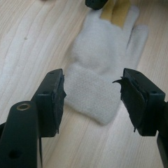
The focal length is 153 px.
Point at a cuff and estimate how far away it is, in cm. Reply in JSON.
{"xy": [92, 101], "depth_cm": 18.6}
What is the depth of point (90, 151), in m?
0.176
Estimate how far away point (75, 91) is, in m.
0.182
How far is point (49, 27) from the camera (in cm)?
21.8
